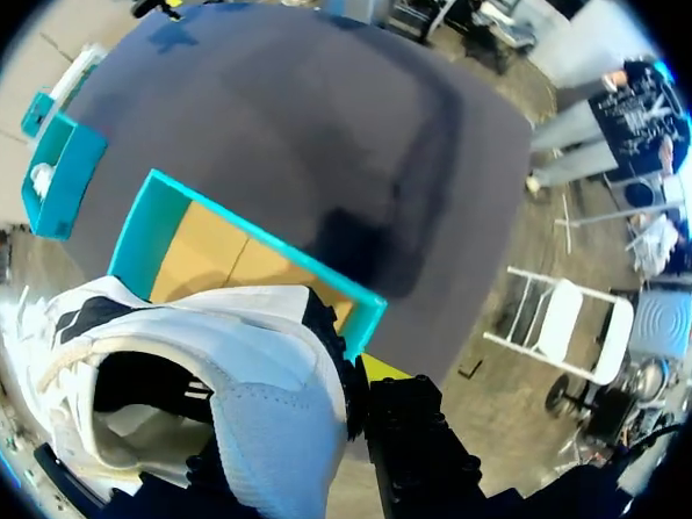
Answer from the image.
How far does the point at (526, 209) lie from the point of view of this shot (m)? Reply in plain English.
From the viewpoint of this photo, the point at (526, 209) is 1.323 m away.
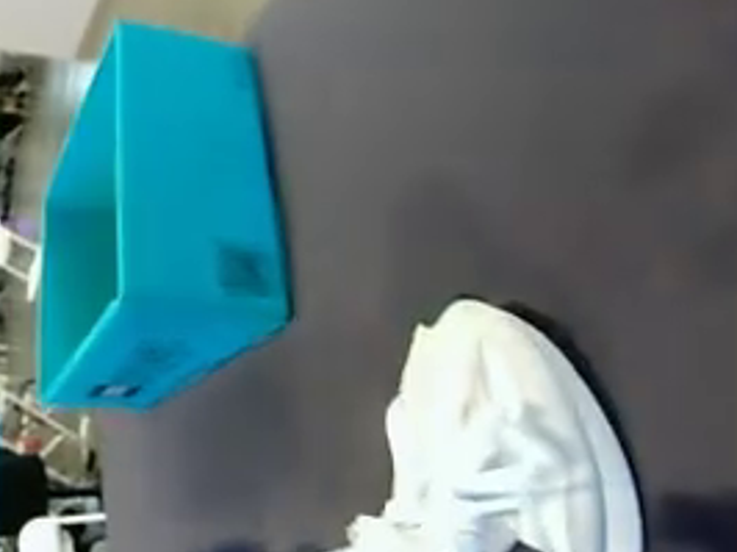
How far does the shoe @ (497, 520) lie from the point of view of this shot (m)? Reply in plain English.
From the viewpoint of this photo, the shoe @ (497, 520) is 0.212 m away.
